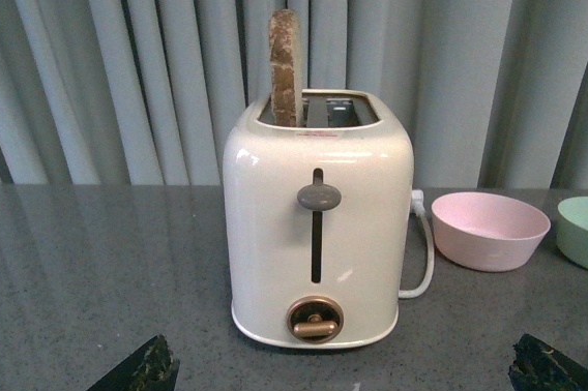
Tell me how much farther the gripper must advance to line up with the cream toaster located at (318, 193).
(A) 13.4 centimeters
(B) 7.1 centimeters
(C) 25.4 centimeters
A
